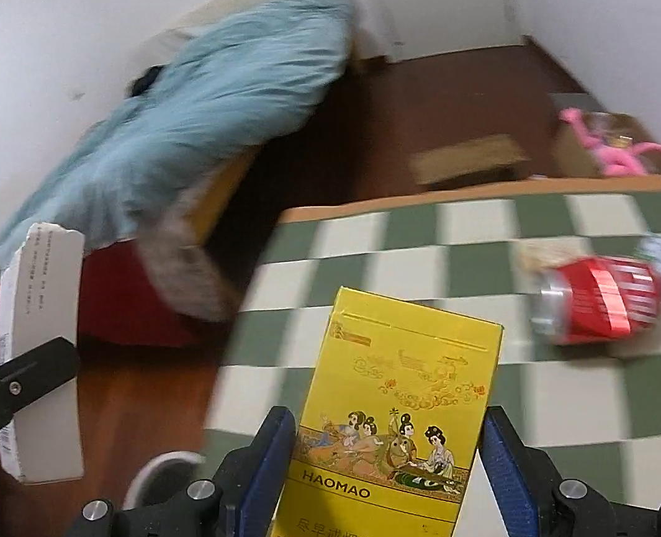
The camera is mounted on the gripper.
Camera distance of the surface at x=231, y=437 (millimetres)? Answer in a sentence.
In this image, the depth of the surface at x=231, y=437 is roughly 330 millimetres.
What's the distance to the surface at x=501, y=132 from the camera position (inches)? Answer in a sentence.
The surface at x=501, y=132 has a depth from the camera of 49.6 inches.
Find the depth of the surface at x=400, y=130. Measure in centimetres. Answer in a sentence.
The camera sees the surface at x=400, y=130 at a depth of 150.3 centimetres.
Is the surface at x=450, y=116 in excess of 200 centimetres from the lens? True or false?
false
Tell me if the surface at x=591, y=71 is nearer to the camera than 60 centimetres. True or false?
false
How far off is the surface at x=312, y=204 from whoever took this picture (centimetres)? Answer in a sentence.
From the lens, the surface at x=312, y=204 is about 132.0 centimetres away.
